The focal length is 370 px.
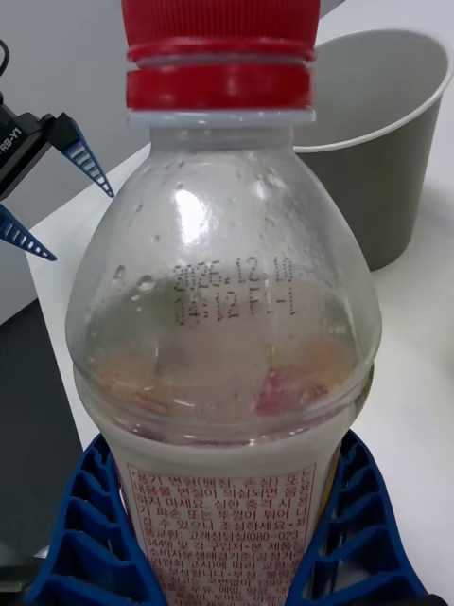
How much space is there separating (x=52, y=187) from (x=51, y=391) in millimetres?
866

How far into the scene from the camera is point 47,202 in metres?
1.454

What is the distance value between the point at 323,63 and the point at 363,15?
620 mm

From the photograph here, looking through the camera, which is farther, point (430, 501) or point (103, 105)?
point (103, 105)

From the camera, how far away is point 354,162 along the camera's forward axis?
33.8 centimetres

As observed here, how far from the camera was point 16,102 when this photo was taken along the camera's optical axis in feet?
3.827

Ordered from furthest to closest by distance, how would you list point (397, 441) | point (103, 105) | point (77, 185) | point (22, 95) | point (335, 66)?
point (77, 185) → point (103, 105) → point (22, 95) → point (335, 66) → point (397, 441)

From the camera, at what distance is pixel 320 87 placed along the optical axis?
46.6 cm

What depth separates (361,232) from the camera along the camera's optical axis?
0.428m

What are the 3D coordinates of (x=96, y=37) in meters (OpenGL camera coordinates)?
(-0.400, 0.852, -1.165)

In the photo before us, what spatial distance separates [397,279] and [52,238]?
2.319 feet

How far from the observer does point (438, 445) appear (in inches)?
14.66

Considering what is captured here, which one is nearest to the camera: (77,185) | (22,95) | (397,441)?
(397,441)

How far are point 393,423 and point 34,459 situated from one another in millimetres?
1511

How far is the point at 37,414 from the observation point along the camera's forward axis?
159.0 cm

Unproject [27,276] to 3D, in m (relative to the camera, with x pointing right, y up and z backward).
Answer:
(-0.949, 0.141, -1.796)

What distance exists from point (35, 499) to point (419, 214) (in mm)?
1564

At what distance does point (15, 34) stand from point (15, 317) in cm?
134.4

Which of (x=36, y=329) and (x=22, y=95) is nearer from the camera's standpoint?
(x=22, y=95)

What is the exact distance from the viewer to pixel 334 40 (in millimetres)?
426

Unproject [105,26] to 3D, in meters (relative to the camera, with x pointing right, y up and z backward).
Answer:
(-0.374, 0.887, -1.168)

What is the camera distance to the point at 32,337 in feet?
6.090

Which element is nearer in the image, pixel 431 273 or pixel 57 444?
pixel 431 273
